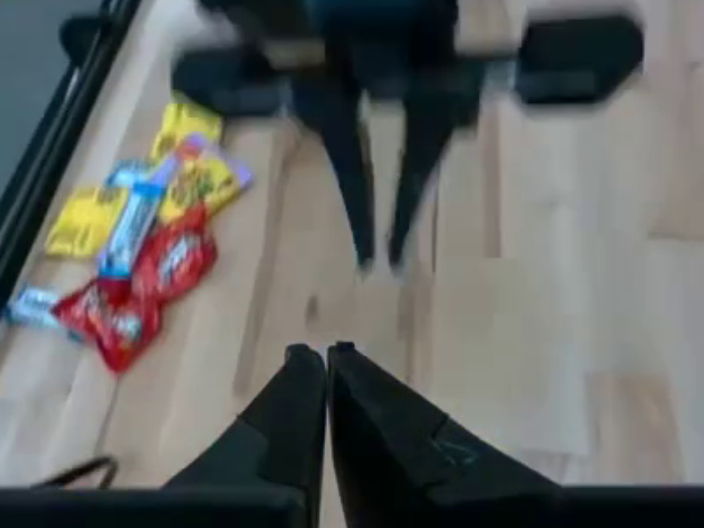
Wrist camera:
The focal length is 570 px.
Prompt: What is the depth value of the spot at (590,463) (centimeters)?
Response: 32.8 centimeters

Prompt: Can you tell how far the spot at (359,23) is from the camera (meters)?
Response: 0.224 meters

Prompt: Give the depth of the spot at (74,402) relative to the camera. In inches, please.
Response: 15.7 inches

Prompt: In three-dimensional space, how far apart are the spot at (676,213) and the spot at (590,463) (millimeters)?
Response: 177 millimeters

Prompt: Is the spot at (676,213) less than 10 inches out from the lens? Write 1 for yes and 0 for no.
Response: 0

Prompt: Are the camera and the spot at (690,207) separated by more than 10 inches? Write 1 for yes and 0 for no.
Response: 1

